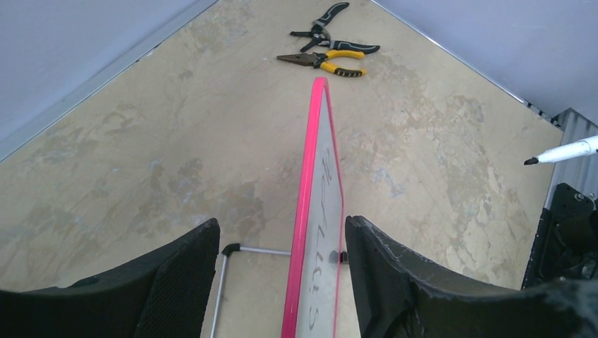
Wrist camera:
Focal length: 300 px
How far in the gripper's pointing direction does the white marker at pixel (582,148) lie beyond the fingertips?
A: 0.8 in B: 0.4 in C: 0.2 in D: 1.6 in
D
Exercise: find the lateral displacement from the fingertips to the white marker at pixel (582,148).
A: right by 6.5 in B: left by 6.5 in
A
